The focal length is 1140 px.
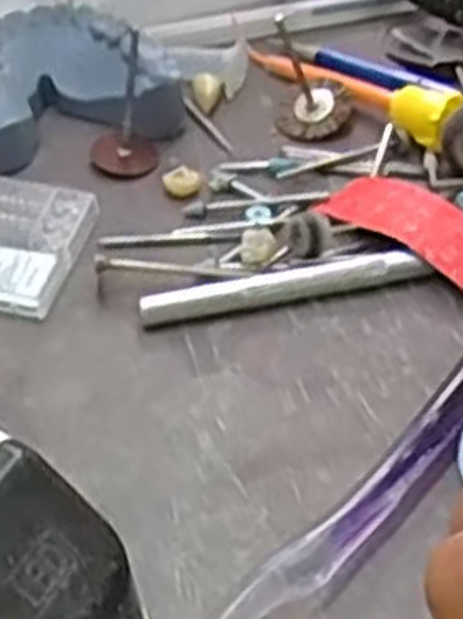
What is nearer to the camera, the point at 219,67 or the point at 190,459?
the point at 190,459

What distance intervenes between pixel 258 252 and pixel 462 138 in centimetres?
7.3

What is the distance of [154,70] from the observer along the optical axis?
345mm

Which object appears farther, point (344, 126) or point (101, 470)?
point (344, 126)

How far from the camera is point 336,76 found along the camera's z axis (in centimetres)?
36.1

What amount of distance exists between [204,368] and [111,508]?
4.7 cm

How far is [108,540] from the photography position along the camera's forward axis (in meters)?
0.20

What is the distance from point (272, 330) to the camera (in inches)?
11.79

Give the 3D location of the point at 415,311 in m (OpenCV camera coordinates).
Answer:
(0.049, 0.001, 0.304)

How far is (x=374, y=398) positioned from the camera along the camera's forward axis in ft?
0.93

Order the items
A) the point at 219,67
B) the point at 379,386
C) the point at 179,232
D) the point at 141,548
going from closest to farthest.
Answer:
1. the point at 141,548
2. the point at 379,386
3. the point at 179,232
4. the point at 219,67

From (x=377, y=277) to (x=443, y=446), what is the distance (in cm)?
5.9

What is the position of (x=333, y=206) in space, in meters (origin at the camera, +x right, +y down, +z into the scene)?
(0.029, -0.030, 0.326)

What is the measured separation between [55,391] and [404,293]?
0.10 metres

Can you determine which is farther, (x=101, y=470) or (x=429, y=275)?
(x=429, y=275)

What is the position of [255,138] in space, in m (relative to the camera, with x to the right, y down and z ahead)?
(0.008, -0.054, 0.355)

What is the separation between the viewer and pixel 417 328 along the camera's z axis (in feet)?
0.98

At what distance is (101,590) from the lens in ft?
0.63

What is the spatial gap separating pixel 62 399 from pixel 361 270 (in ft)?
0.28

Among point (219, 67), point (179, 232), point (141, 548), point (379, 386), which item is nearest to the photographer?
point (141, 548)

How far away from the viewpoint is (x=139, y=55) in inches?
13.74

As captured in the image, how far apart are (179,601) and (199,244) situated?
0.11m

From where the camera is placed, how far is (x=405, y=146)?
346 mm
